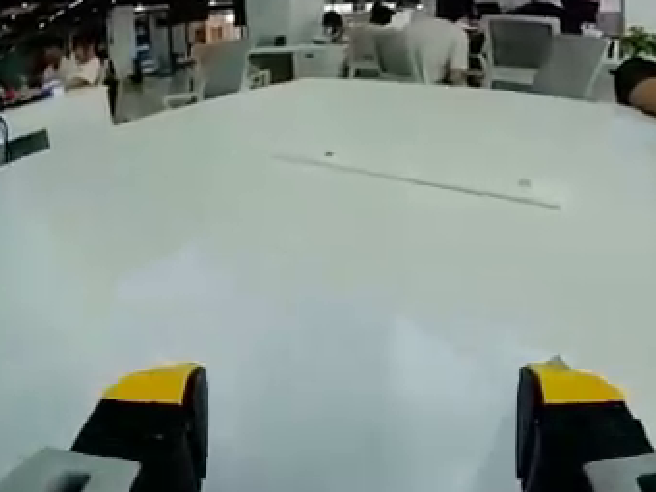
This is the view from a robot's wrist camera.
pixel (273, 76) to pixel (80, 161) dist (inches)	135.7
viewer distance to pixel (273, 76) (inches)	141.7
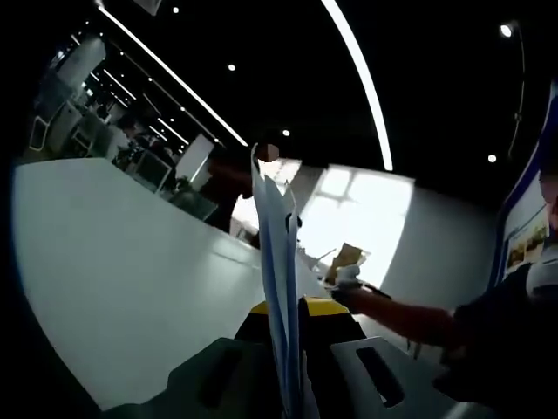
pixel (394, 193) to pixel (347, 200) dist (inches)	32.0
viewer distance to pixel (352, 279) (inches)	19.6
